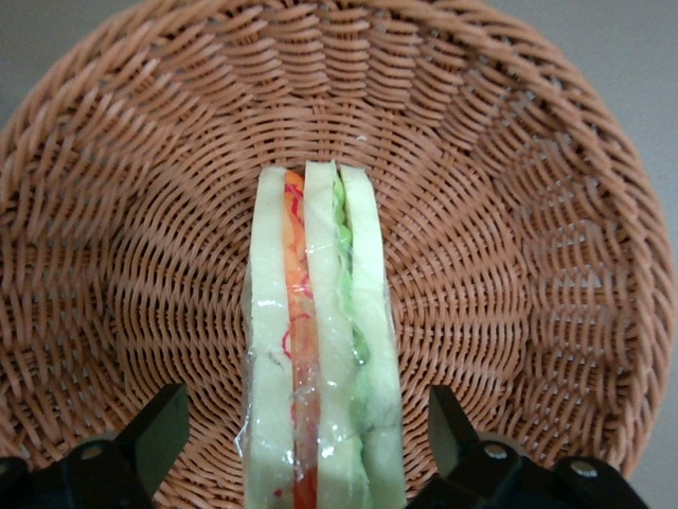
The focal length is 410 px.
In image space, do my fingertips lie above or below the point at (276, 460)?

above

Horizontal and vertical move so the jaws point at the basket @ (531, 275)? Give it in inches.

right: 4.2, up: 1.5

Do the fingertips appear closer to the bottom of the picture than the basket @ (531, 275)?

yes

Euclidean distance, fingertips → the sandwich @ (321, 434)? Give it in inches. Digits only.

1.6

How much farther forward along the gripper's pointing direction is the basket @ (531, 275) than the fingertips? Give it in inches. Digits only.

1.7

